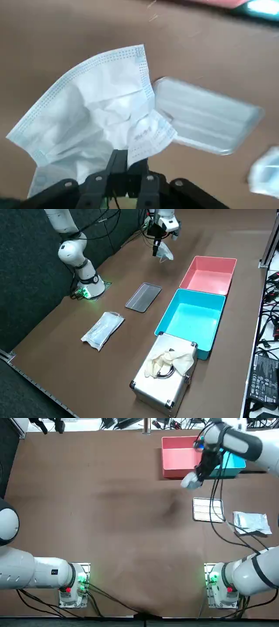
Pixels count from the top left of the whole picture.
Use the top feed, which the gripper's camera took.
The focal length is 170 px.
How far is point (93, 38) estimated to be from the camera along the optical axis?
34.2 cm

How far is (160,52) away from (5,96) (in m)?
0.417

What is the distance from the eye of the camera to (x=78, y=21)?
33.1 centimetres

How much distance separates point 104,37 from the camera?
338 millimetres

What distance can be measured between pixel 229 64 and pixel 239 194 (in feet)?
1.288

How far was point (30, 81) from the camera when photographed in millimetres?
410

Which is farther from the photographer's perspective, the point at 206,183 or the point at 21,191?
the point at 21,191

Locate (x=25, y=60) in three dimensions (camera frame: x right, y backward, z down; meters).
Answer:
(-0.261, -0.387, -0.102)

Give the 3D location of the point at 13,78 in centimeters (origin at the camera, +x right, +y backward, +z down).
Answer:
(-30.9, -41.4, -6.4)

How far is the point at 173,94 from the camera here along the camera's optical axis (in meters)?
0.370

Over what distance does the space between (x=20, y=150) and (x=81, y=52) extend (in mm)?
401

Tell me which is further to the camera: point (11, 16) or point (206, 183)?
point (206, 183)

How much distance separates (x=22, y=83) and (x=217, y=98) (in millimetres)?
462

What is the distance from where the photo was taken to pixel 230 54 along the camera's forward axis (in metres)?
0.317

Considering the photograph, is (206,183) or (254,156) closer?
(254,156)

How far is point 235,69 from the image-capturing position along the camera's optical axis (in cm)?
32.8

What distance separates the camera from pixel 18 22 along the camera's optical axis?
34.9 cm

